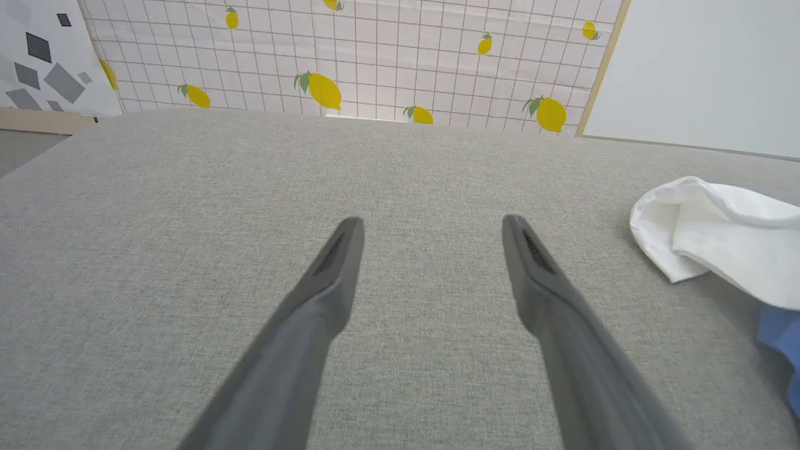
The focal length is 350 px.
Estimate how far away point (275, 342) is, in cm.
6.6
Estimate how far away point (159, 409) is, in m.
0.15
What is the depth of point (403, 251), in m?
0.24
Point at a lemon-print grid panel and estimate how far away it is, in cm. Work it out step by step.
Location: (364, 27)
Opposite edges: (93, 43), (610, 43)
Apparent size = 610 - 93 = 517 px
Actual size ≈ 127.0 cm
Distance from the camera = focal length × actual size / apparent size = 350 × 127.0 / 517 = 86.0 cm
